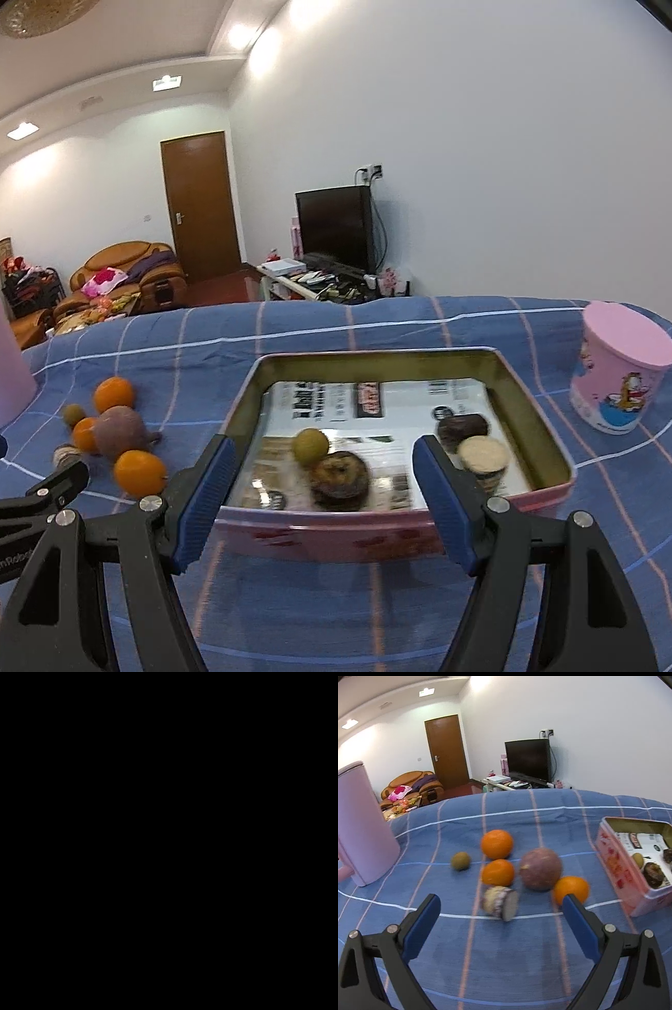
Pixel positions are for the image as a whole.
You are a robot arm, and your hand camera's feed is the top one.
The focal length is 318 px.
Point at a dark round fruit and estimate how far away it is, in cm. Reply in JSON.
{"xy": [338, 479], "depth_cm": 17.2}
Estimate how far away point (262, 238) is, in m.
3.372
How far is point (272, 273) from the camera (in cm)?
208.2
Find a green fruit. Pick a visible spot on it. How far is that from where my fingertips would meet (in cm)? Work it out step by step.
Where the fingertips would meet: pixel (324, 443), depth ~ 12.9 cm
Green fruit: pixel (310, 446), depth ~ 20.4 cm
Forward = object depth - fingertip depth = 20.4 - 12.9 = 7.5 cm
Right of the fingertips ~ -0.8 cm
Down from the fingertips ~ 2.3 cm
Straight-line distance = sqrt(forward**2 + right**2 + down**2) = sqrt(7.5**2 + (-0.8)**2 + 2.3**2) = 7.9 cm
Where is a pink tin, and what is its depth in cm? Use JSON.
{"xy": [551, 450], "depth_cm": 14.2}
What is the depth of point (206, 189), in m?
3.674
